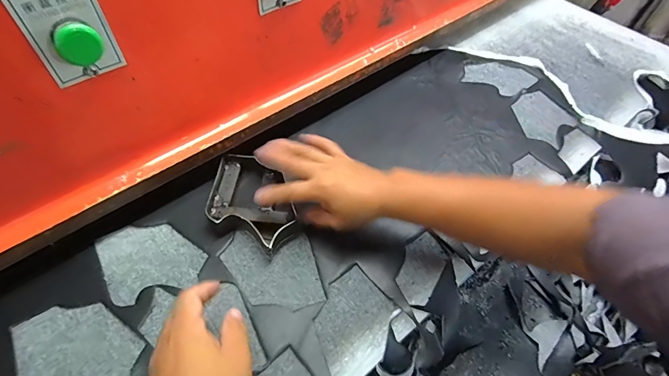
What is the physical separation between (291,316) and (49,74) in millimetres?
325

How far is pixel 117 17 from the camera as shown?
1.070 ft

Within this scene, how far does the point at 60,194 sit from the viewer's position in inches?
15.24

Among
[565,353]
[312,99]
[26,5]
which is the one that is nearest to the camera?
[26,5]

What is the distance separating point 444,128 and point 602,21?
53.9 cm

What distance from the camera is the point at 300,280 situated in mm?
437

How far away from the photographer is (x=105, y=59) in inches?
13.41

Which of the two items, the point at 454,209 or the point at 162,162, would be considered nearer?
the point at 454,209

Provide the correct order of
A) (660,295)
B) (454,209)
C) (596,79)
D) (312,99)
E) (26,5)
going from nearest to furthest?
(660,295) < (26,5) < (454,209) < (312,99) < (596,79)

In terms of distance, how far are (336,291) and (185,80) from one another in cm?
29.7

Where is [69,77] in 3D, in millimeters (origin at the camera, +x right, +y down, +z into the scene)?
(-236, -99, 329)

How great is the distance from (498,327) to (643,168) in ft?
1.264

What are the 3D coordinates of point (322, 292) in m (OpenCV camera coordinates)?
(-0.014, 0.122, 0.430)

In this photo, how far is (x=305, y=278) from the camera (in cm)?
43.8

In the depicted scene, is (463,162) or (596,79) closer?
(463,162)

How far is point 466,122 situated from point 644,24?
180.8 cm

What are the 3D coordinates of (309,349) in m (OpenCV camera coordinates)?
(-0.027, 0.172, 0.393)

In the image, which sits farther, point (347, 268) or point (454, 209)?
point (347, 268)

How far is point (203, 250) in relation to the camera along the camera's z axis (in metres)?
0.452

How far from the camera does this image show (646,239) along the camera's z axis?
0.268m

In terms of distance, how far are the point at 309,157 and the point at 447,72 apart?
388mm

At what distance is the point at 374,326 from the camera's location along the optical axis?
41.0cm

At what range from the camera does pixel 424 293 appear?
17.09 inches
